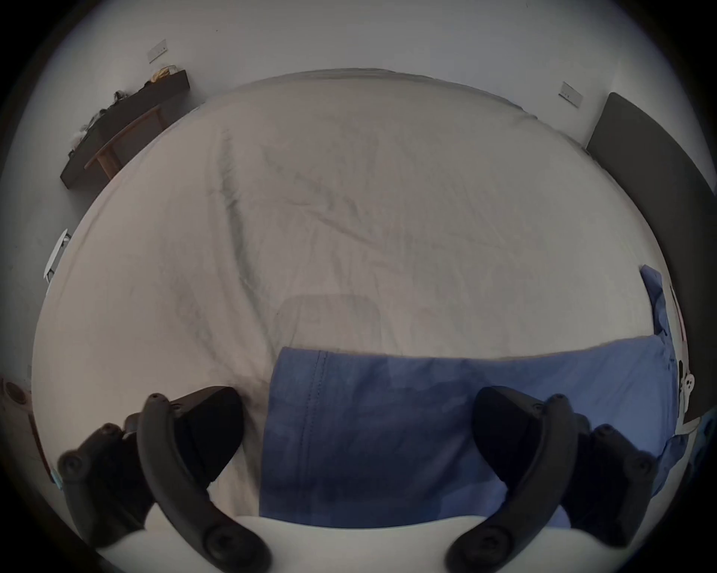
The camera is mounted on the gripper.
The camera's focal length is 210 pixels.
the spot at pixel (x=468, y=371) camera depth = 3.4 inches.
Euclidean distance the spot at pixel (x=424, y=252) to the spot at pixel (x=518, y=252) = 3.0 inches.
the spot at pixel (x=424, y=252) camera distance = 4.6 inches.
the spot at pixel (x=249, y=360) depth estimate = 3.4 inches.
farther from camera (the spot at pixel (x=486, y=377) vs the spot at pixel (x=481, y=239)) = The spot at pixel (x=481, y=239).
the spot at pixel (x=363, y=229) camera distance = 4.8 inches.
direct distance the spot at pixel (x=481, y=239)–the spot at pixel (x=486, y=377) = 3.4 inches.
